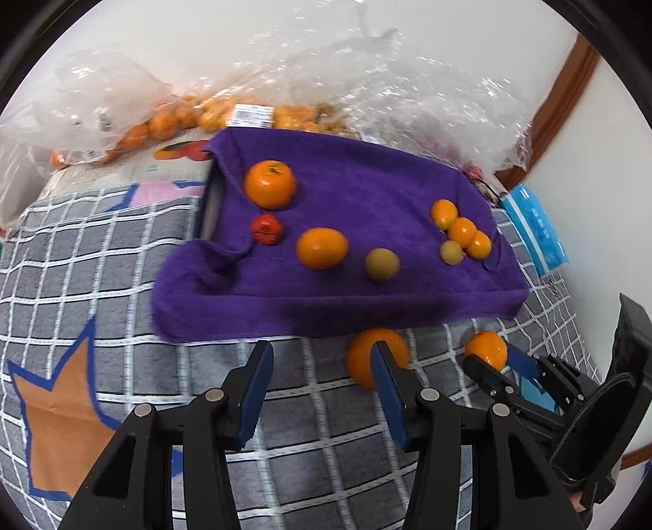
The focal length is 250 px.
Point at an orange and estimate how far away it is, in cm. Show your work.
Pixel: (322, 249)
Edges: (295, 248), (348, 248)
Size in the image = 348 − 295 = 53 px
Physical size ≈ 3.9 cm
Depth = focal length × physical size ÷ size in the image = 250 × 3.9 ÷ 53 = 18.4 cm
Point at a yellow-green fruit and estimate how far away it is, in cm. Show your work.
Pixel: (383, 263)
Edges: (382, 248), (382, 281)
Size in the image = 281 − 248 = 33 px
Physical size ≈ 2.6 cm
Depth = focal length × physical size ÷ size in the image = 250 × 2.6 ÷ 33 = 19.7 cm
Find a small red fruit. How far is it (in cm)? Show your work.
Pixel: (265, 228)
Edges: (255, 218), (278, 241)
Size in the image = √((278 − 255)² + (241 − 218)²) = 33 px
Physical size ≈ 2.5 cm
Depth = focal length × physical size ÷ size in the image = 250 × 2.5 ÷ 33 = 18.9 cm
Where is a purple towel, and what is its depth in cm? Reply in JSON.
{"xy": [229, 285], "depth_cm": 16.3}
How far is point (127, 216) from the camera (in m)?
0.173
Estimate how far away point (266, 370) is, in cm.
10.1
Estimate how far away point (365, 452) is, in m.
0.135
